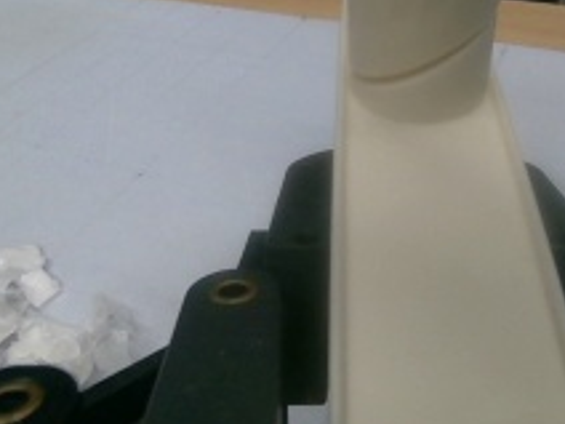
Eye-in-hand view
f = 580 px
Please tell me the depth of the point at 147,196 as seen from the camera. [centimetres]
24.3 centimetres
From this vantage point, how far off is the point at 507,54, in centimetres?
28.0 centimetres
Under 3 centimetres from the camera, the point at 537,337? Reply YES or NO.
NO
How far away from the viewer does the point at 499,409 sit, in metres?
0.061 metres
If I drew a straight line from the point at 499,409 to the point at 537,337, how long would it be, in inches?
0.4 inches
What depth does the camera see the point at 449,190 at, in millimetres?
85 millimetres
